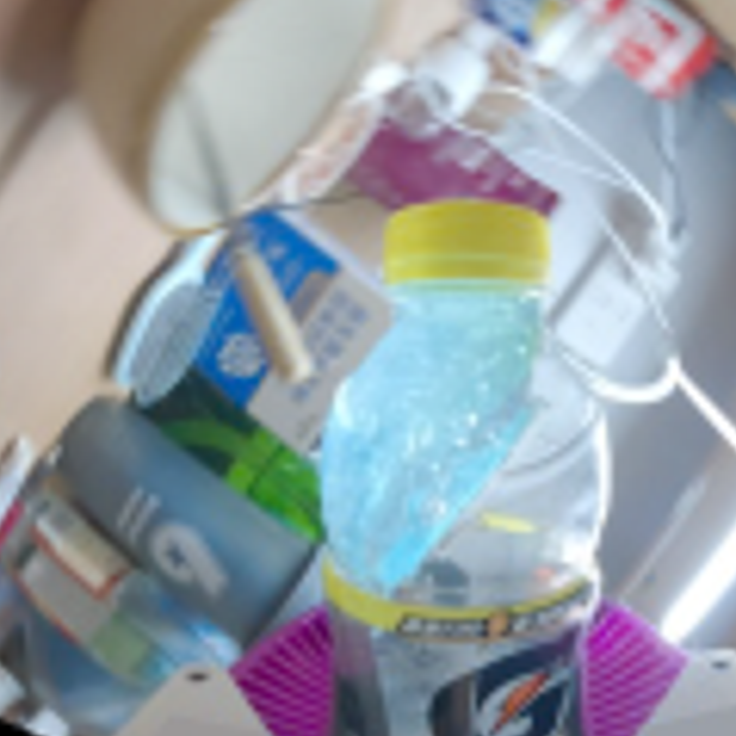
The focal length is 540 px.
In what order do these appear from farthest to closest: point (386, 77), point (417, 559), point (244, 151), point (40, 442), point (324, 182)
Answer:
point (324, 182) → point (386, 77) → point (40, 442) → point (244, 151) → point (417, 559)

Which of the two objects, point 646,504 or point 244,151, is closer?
point 244,151

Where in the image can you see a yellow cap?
[466, 250]

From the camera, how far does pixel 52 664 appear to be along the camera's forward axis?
1.182ft

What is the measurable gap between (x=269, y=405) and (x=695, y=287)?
52.9 centimetres

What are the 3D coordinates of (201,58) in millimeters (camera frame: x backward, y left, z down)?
(-99, 39, -66)

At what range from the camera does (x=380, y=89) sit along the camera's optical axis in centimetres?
34.5

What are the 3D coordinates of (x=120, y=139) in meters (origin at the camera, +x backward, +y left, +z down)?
(-0.112, 0.062, -0.054)

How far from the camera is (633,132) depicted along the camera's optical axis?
56.6 centimetres

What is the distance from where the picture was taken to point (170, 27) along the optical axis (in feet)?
0.32

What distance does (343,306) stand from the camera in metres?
0.34

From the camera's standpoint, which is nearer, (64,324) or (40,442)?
(64,324)

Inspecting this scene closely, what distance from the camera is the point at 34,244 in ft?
0.60

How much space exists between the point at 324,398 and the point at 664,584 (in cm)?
35.0

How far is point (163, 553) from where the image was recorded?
30.1cm

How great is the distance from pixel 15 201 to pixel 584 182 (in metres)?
0.61

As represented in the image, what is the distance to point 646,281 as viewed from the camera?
549 millimetres

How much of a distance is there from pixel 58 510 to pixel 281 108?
0.30 m
